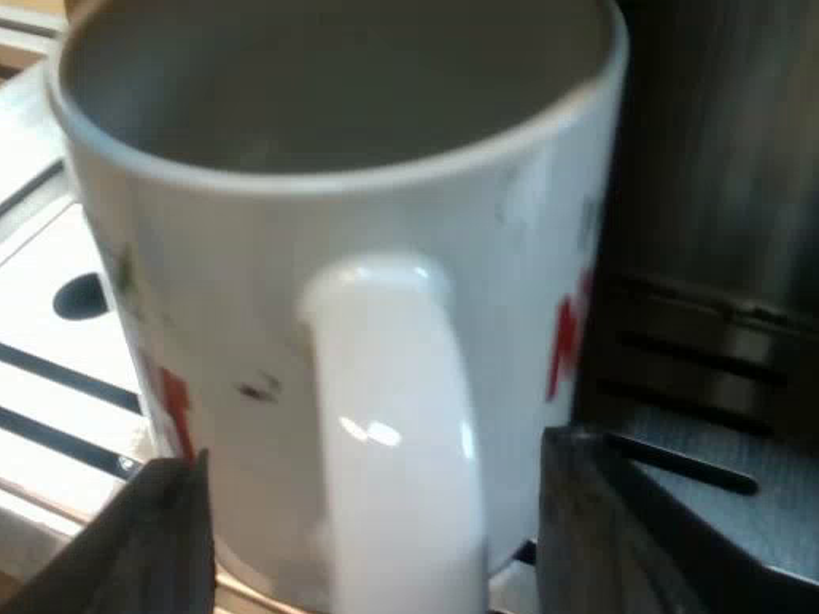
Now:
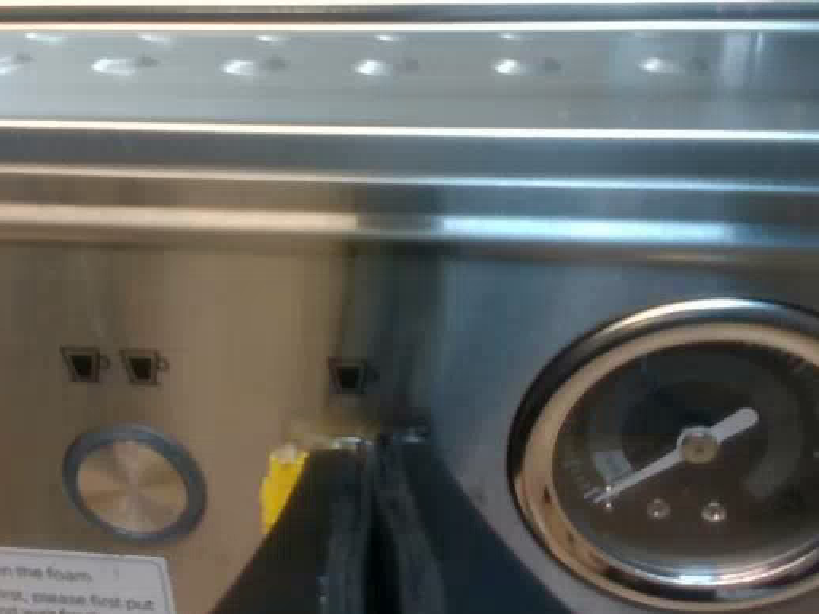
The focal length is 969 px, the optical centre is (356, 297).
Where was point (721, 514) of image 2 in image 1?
out of view
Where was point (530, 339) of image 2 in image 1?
out of view
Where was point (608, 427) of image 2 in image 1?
out of view
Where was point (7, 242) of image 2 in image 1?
out of view
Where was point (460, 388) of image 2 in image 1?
out of view
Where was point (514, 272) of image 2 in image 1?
out of view
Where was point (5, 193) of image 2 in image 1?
out of view
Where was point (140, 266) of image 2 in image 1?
out of view
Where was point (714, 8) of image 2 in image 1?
out of view
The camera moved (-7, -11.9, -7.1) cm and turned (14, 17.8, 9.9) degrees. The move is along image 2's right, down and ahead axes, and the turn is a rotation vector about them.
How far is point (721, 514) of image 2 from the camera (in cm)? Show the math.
Same point in image 1: out of view, so can't triangulate
Depth by eye ≈ 12.7 cm
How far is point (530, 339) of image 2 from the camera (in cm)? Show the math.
Same point in image 1: out of view, so can't triangulate
Depth by eye ≈ 11.7 cm
